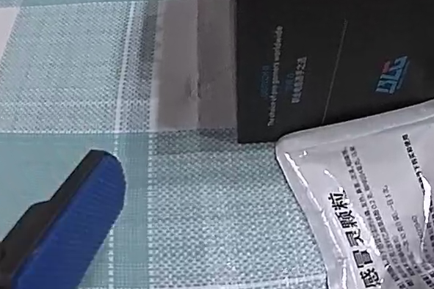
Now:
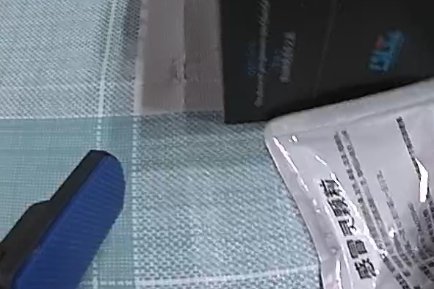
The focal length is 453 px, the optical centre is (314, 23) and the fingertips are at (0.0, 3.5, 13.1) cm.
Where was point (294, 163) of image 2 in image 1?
[304, 178]
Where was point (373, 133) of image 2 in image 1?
[380, 149]
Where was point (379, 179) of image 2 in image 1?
[385, 193]
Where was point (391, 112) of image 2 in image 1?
[397, 130]
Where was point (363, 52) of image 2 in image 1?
[371, 76]
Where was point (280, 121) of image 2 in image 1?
[291, 137]
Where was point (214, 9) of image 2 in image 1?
[227, 32]
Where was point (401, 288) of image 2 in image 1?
out of view
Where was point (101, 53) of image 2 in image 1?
[118, 72]
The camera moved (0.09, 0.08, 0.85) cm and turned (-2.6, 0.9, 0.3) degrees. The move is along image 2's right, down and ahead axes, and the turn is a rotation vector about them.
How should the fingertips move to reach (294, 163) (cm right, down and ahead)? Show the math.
Match in image 1: (304, 178)
Lens distortion: small
Corrected for the turn = (304, 178) rotated by (2.6, -0.9, -0.3) degrees = (298, 156)
Shift in y = 156 - 163 = -7 px, too small to triangulate
Depth ≈ 14.5 cm
Right of the camera ≈ -0.6 cm
Down from the camera ≈ 4.7 cm
Offset = (right, down, depth) - fingertips = (-0.6, 4.7, 14.5) - (0.0, 3.5, 13.1) = (-0.6, 1.2, 1.4) cm
Between the fingers? maybe
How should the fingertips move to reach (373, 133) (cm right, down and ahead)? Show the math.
Match in image 1: (380, 149)
Lens distortion: small
Corrected for the turn = (380, 149) rotated by (2.6, -0.9, -0.3) degrees = (373, 127)
Shift in y = 127 - 133 = -6 px, too small to triangulate
Depth ≈ 14.8 cm
Right of the camera = (x - centre x) × depth / focal length = (373 - 314) × 14.8 / 453 = 1.9 cm
Down from the camera = (y - centre y) × depth / focal length = (133 - 23) × 14.8 / 453 = 3.6 cm
Offset = (right, down, depth) - fingertips = (1.9, 3.6, 14.8) - (0.0, 3.5, 13.1) = (1.9, 0.1, 1.7) cm
Between the fingers? no
